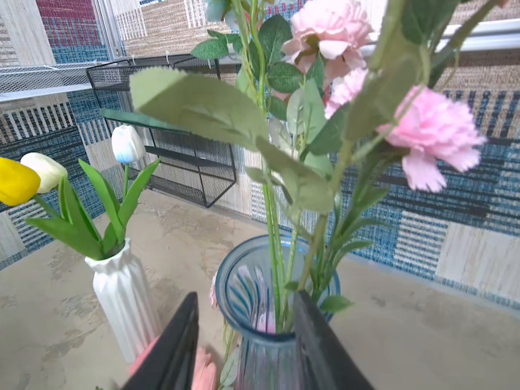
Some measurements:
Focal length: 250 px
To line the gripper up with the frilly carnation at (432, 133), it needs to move 3 inches to the right.
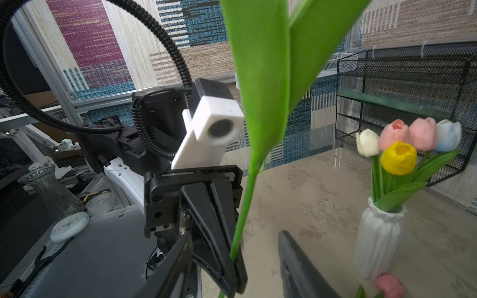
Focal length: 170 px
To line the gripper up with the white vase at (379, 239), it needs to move 10 inches to the right.
